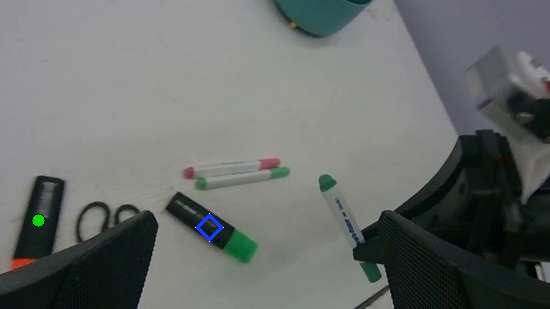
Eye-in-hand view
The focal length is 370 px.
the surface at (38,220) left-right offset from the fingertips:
19 cm left
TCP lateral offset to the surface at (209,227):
7 cm left
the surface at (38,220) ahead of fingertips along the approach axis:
10 cm
